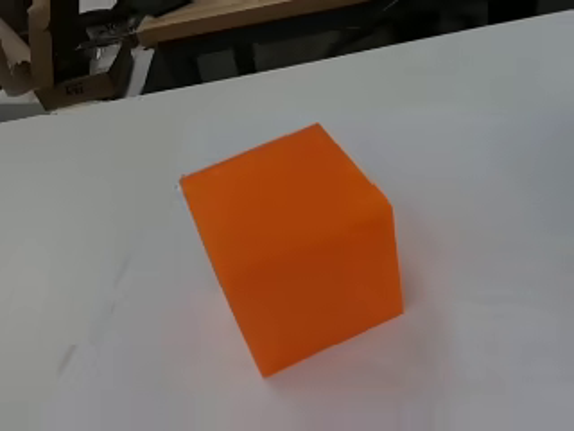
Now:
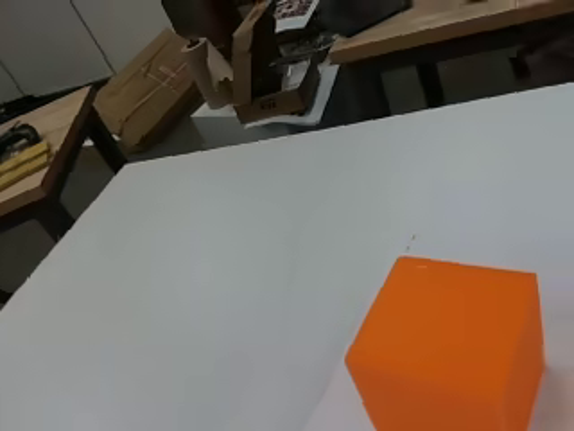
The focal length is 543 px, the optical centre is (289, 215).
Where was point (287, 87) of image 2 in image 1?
[96, 70]
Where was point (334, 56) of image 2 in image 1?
[144, 36]
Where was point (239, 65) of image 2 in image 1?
[37, 44]
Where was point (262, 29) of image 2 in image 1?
[63, 7]
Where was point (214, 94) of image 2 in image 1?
[10, 78]
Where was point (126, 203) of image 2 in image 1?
out of view
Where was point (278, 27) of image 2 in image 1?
[83, 8]
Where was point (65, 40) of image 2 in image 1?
out of view
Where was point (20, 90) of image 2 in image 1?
out of view
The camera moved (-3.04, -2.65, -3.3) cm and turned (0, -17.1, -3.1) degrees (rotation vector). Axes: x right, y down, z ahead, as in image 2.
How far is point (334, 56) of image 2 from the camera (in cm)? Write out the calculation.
Same point in image 1: (144, 36)
Lens distortion: small
Without the rotation = (144, 36) rotated by (0, 17.1, 3.1) degrees = (319, 38)
Shift in y = 38 − 56 = -18 px
Pixels from centre = 38 − 215 = -177 px
Depth = (focal length × move down − pixels from centre × move ahead) / shift = (543 × (-2.65) − (-177) × (-3.3)) / (-18) = (-1438.95 − 584.1) / (-18) = -2023.05 / (-18) = 112.4 cm
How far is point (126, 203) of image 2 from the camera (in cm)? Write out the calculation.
Same point in image 1: out of view, so can't triangulate
Depth by eye ≈ 67.7 cm
